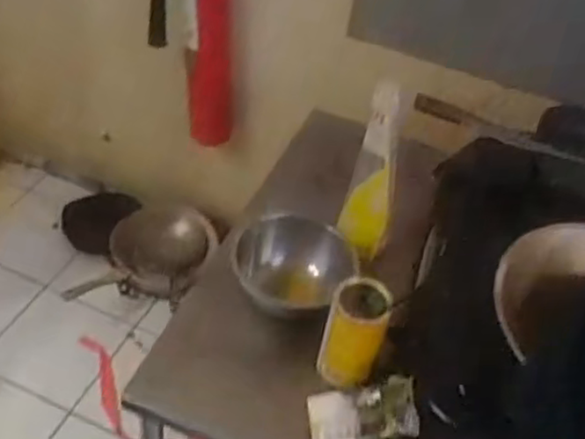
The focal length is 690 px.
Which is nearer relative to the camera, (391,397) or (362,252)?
(391,397)

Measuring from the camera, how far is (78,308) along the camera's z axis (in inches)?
77.45

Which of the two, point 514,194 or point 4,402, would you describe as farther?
point 4,402

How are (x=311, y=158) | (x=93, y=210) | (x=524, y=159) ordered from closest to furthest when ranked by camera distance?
(x=524, y=159) < (x=311, y=158) < (x=93, y=210)

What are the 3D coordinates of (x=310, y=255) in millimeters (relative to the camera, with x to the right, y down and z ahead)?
(27, 53, 1021)

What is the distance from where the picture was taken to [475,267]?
1.058 meters

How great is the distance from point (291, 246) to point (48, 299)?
116.6 centimetres

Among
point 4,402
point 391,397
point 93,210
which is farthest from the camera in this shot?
point 93,210

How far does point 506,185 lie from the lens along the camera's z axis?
1.056 metres

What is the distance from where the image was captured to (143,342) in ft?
6.545

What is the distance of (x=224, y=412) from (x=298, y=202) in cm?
52.5

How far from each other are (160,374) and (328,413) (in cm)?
22.2

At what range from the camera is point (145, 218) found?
221.2cm

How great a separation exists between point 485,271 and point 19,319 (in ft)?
4.431

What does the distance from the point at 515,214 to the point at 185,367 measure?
0.540 metres

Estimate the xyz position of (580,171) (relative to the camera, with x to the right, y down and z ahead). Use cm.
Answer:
(43.5, -7.2, 105.8)

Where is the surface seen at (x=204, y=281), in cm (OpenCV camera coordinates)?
(-14.8, 10.5, 115.8)

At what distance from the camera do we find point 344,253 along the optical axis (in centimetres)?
101.6

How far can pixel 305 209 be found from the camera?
1342 millimetres

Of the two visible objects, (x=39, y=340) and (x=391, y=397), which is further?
(x=39, y=340)

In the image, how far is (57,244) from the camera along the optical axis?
224.0cm

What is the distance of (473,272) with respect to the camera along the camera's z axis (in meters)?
1.057

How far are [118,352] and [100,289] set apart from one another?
7.65 inches
